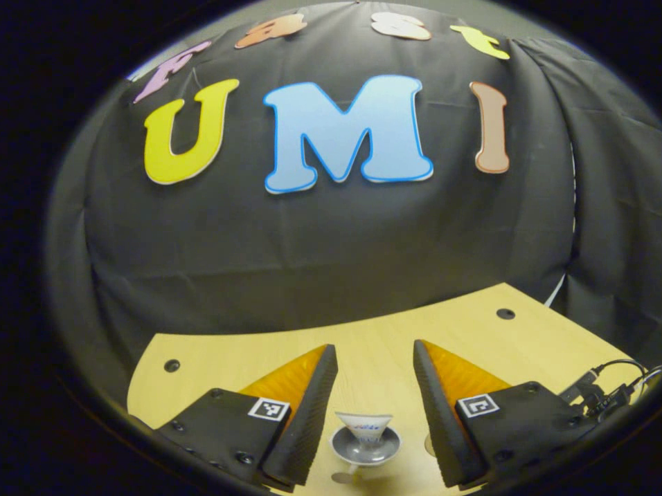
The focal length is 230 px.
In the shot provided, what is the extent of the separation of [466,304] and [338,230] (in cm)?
44.9

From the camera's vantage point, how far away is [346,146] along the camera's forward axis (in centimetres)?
47.5

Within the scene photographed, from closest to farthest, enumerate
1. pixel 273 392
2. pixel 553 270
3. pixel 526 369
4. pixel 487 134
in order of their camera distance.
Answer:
pixel 273 392 → pixel 526 369 → pixel 487 134 → pixel 553 270

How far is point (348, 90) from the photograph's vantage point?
43.1 centimetres

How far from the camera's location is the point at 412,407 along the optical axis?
26.1 centimetres

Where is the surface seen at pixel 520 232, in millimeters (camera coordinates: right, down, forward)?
(616, -66, 532)

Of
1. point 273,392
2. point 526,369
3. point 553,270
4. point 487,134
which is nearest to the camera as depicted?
point 273,392

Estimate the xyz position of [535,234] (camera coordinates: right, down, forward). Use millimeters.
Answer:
(694, -59, 519)

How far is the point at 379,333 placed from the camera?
0.50m

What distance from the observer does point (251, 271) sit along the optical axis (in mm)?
537

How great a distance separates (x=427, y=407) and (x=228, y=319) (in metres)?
0.61

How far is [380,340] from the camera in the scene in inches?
18.72

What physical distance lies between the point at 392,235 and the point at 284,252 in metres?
0.27

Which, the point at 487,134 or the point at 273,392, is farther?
the point at 487,134

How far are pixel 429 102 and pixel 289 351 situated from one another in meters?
0.82

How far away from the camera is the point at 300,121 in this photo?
458 millimetres

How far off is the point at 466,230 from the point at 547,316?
0.39 m

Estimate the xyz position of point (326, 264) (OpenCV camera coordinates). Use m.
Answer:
(-0.012, 0.046, 0.542)

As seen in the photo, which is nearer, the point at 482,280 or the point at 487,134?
the point at 487,134

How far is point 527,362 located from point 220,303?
771 millimetres

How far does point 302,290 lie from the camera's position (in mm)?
553

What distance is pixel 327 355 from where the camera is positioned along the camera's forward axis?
0.13 meters

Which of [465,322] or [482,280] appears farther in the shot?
[482,280]
